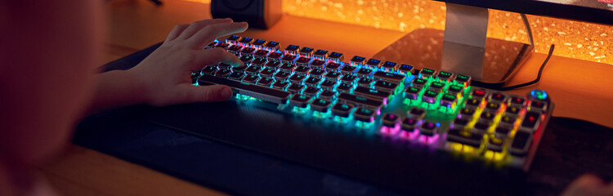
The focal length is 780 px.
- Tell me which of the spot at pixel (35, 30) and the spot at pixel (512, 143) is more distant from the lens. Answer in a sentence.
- My answer is the spot at pixel (512, 143).
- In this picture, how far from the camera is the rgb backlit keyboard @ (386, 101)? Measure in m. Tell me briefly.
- 0.823 m, roughly.
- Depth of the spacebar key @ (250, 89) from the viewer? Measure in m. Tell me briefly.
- Looks like 0.859 m.
